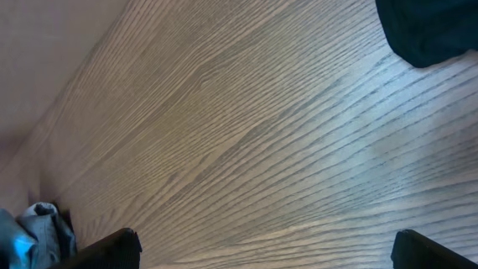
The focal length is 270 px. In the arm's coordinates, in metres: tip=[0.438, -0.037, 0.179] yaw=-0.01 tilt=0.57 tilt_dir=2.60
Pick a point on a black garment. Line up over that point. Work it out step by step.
Black garment: at (439, 25)
Where the gripper would land: (362, 154)
Error right in the picture: about 0.051 m
Error up in the picture: about 0.103 m
Picture right, in the arm's axes = (cos(yaw), sin(yaw)) = (cos(-0.01), sin(-0.01)) = (1.000, -0.010)
Picture up, in the arm's axes = (-sin(yaw), cos(yaw)) = (0.010, 1.000)
Move = error right * picture right + error up * picture up = 0.051 * (1.000, -0.010) + 0.103 * (0.010, 1.000) = (0.052, 0.102) m
Target = tip + move = (0.438, -0.037) + (0.052, 0.102) = (0.490, 0.065) m
Length of the move = sqrt(0.052^2 + 0.102^2) = 0.114 m
Lined up already (within 0.02 m)? 0.114 >= 0.02, so no
